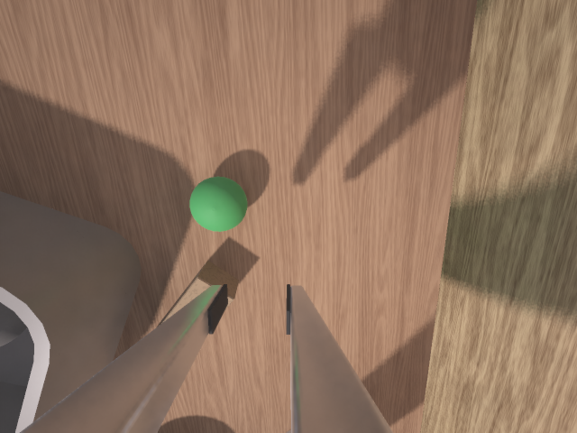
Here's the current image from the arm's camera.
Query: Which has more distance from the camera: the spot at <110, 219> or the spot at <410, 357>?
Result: The spot at <410, 357>
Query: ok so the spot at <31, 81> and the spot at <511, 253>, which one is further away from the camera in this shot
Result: The spot at <511, 253>
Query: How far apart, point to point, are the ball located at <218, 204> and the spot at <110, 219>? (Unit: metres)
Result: 0.102 m
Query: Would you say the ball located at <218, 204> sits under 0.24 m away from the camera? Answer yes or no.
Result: Yes
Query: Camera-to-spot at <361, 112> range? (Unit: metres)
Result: 0.172 m
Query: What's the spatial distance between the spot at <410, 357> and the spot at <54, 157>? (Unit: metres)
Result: 0.372 m
